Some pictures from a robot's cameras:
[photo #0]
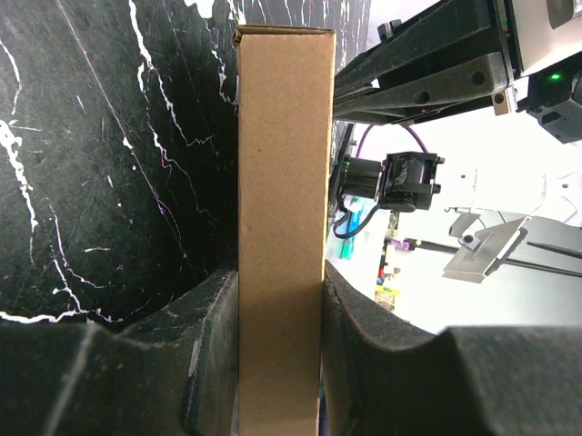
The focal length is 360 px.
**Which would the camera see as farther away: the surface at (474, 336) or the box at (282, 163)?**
My answer is the box at (282, 163).

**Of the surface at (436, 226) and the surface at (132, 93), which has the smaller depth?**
Looks like the surface at (132, 93).

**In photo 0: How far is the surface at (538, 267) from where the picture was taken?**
3566 millimeters.

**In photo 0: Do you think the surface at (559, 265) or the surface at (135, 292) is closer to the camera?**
The surface at (135, 292) is in front.

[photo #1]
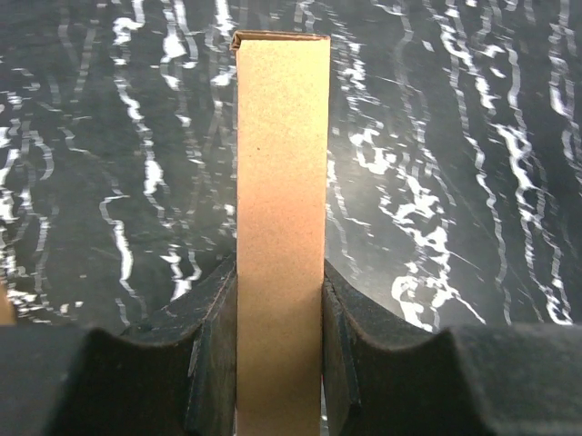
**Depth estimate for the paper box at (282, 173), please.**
About 108 millimeters from the camera.

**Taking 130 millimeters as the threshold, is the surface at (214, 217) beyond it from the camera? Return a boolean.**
true

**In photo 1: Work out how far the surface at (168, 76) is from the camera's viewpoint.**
The camera is 295 millimeters from the surface at (168, 76).

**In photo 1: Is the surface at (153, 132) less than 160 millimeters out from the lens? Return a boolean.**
false

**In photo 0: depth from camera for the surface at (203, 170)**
Estimated at 151 millimeters.

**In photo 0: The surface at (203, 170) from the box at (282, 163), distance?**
roughly 53 millimeters

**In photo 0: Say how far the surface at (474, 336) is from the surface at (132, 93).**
My estimate is 104 millimeters.

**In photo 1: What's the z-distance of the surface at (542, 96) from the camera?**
Roughly 324 millimeters from the viewpoint.

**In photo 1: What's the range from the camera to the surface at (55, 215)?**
The surface at (55, 215) sits about 285 millimeters away.

